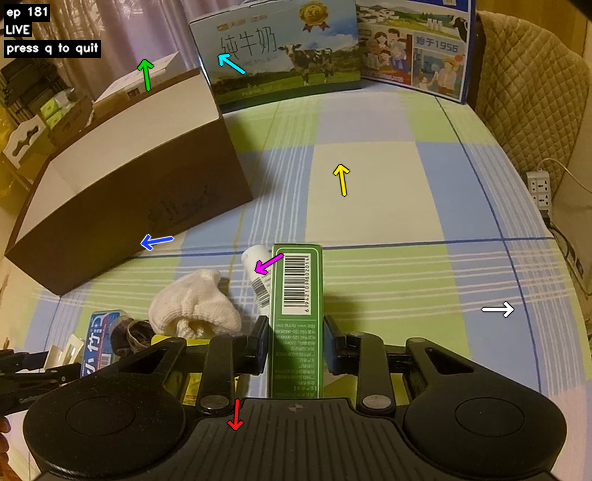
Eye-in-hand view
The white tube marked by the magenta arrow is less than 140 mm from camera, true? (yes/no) No.
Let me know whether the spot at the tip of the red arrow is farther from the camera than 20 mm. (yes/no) Yes.
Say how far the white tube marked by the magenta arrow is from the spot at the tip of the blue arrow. Looks like 170 mm.
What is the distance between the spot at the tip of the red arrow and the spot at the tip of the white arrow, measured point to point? They're about 267 mm apart.
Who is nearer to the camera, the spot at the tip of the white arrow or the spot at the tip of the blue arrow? I'd say the spot at the tip of the white arrow.
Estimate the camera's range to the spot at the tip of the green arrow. The spot at the tip of the green arrow sits about 1090 mm away.
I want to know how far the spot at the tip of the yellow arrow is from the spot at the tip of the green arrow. I'd say 1531 mm.
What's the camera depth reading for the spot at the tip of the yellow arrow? 337 mm from the camera.
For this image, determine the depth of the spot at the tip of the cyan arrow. Its depth is about 369 mm.
